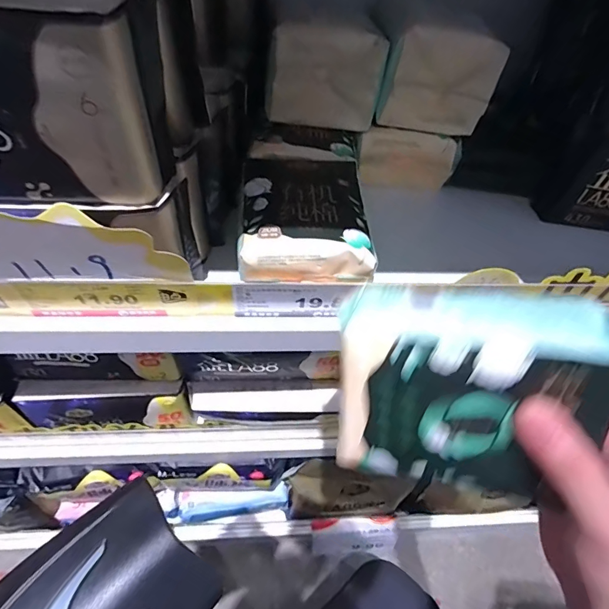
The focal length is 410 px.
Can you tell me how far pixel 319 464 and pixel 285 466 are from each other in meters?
0.052

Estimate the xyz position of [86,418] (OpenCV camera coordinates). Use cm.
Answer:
(-22.9, 12.0, 43.1)

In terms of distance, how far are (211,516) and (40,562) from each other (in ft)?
1.673

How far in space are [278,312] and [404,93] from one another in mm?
215

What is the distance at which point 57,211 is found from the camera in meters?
0.204

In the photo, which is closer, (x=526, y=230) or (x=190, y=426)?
(x=526, y=230)

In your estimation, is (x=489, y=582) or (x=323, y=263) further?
(x=489, y=582)

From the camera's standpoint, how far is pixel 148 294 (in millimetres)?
275

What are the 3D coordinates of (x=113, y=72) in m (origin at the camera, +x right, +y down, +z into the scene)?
(-0.079, -0.095, 0.168)

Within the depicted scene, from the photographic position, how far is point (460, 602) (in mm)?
779

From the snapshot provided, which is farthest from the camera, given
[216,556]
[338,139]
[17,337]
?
[216,556]

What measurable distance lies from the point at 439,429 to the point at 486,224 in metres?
0.272

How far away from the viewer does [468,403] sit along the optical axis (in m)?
0.181

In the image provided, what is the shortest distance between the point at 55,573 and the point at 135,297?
0.160 metres

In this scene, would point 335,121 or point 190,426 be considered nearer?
point 335,121

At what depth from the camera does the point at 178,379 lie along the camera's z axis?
42.8cm

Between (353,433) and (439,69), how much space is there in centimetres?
29.5

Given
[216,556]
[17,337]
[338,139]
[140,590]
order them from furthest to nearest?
[216,556] → [338,139] → [17,337] → [140,590]

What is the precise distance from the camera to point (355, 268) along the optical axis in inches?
10.63

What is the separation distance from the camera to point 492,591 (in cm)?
77.5

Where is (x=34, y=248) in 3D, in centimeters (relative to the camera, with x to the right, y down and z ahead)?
(-15.2, -3.2, 23.1)

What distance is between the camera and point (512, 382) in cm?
17.1

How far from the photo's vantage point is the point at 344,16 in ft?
1.273
